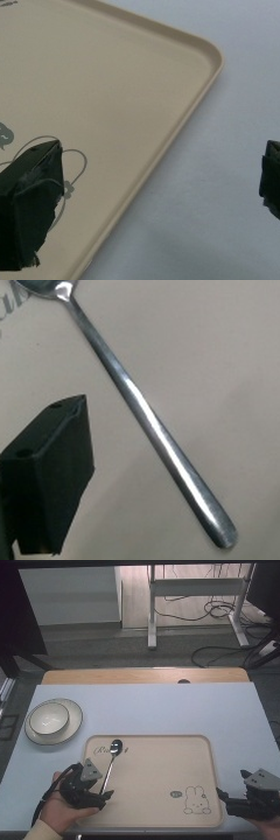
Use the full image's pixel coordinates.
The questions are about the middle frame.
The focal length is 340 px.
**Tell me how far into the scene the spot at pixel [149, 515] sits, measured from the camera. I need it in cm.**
Close to 12.9 cm.

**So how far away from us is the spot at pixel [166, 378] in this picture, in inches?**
5.7 in from the camera.

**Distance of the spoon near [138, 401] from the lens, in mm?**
That's 143 mm.

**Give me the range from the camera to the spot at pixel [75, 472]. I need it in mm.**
It's about 95 mm away.

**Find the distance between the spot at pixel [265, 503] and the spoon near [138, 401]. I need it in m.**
About 0.066 m.

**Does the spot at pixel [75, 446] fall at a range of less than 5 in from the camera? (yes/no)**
Yes

